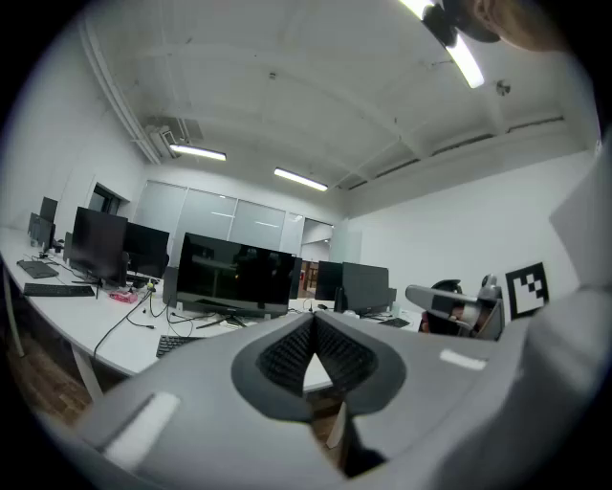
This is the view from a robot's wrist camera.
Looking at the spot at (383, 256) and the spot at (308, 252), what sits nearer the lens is the spot at (383, 256).
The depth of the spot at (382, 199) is 2.94 m.
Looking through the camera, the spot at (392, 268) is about 2.42 m away.
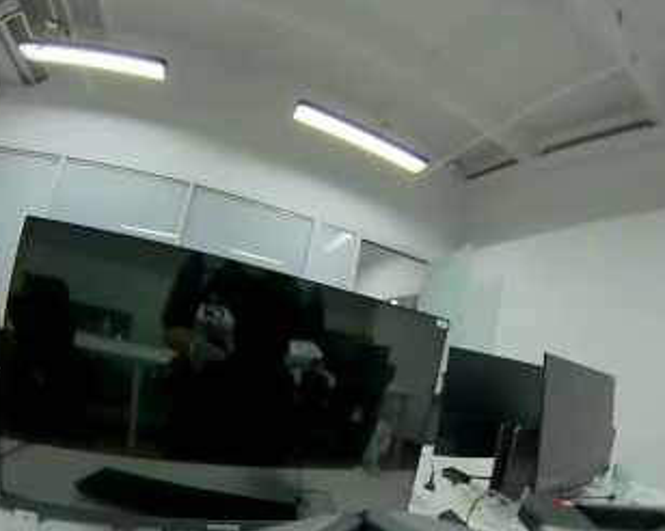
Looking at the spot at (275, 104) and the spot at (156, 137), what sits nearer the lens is the spot at (156, 137).
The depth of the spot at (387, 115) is 3.30 m.
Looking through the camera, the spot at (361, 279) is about 3.43 m away.
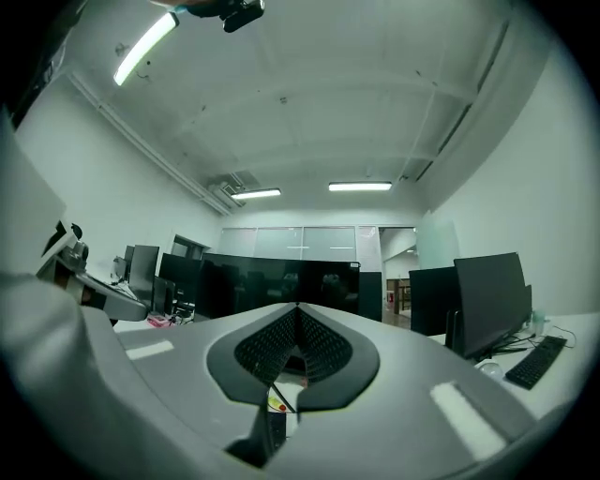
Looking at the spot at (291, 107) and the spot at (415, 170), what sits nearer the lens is the spot at (291, 107).
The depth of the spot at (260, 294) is 0.42 m.
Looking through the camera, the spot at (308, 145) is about 2.48 m away.
